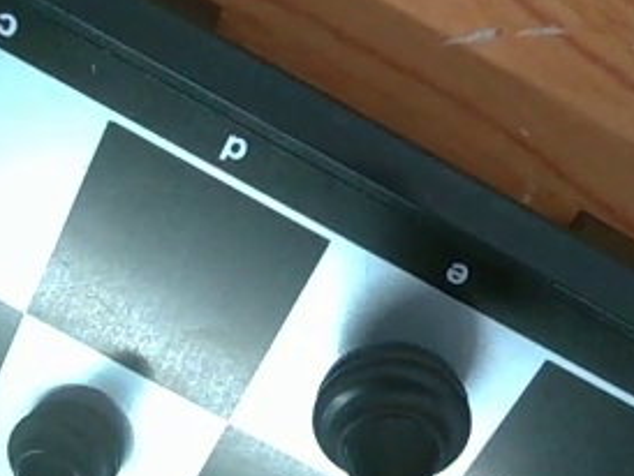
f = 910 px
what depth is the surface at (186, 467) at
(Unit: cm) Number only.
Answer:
13.2
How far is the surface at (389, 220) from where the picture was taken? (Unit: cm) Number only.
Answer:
11.2
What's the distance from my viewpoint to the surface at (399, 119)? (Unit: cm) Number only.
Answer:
12.4
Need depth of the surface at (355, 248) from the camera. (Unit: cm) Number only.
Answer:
11.5
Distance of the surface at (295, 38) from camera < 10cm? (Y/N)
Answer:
N.
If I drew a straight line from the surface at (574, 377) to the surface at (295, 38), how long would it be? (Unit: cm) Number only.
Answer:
5.8
